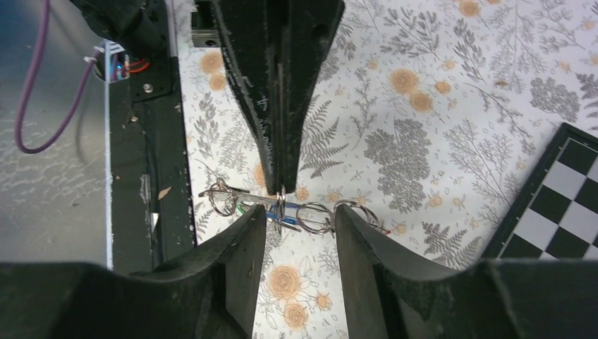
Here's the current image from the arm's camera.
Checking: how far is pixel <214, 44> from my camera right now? 0.171 m.
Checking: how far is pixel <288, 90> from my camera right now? 0.131 m.
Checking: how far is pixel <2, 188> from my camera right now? 0.478 m.
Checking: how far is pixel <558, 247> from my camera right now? 0.341 m.
